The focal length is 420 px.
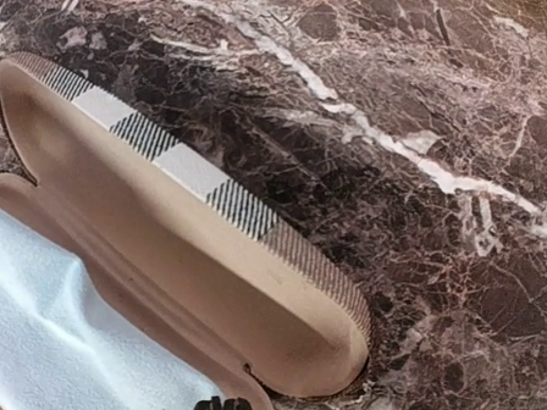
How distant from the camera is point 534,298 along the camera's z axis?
0.430 ft

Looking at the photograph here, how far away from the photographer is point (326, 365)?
0.390 feet

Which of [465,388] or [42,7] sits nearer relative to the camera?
[465,388]

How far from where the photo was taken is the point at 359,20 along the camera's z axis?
151 mm

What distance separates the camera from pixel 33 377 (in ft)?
0.308

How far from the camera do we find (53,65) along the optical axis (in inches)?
4.35

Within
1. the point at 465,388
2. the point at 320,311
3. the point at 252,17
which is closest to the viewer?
the point at 320,311

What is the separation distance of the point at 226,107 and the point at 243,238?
7.3 centimetres

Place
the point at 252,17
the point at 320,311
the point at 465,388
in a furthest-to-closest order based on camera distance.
the point at 252,17
the point at 465,388
the point at 320,311

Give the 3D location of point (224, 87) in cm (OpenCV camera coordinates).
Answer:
(-1.8, -4.5, 15.5)

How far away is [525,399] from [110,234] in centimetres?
16.6

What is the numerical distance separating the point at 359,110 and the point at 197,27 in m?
0.074

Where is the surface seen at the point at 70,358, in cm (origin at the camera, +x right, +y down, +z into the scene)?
(-5.3, 4.1, 9.7)

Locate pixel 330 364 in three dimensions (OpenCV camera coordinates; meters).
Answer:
(0.017, 0.046, 0.117)

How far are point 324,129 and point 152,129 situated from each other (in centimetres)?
6.7

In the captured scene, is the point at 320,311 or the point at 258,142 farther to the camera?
the point at 258,142

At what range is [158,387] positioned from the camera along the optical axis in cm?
9.7

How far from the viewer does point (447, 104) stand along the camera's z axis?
143mm

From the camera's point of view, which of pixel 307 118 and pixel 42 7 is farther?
pixel 42 7

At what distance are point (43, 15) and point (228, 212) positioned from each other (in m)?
0.161

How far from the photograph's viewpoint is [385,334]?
13.7 cm

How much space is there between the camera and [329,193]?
14.5cm
